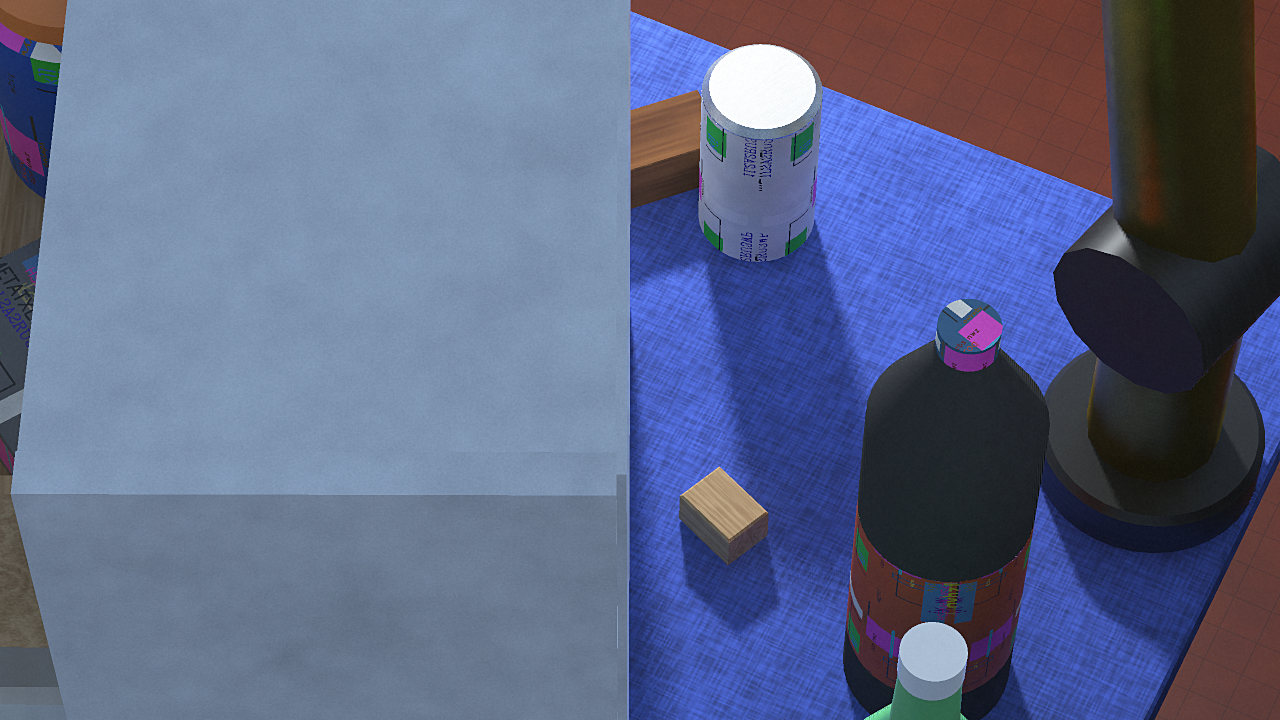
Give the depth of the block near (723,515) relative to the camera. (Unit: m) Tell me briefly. Roughly 2.03 meters from the viewpoint.
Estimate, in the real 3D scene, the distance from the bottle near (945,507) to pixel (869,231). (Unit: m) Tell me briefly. 0.39 meters or so.
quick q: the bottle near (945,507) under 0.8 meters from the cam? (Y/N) N.
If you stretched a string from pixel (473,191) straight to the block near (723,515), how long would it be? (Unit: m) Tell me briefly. Straight line: 0.67 meters.
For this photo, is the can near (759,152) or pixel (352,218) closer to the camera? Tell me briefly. Closer: pixel (352,218)
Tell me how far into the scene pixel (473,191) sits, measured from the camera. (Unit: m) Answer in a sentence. The camera is 1.39 meters from pixel (473,191).
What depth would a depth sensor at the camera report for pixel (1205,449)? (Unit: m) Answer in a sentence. That's 2.02 meters.
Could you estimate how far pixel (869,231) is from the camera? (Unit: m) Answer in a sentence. It's roughly 2.17 meters from the lens.
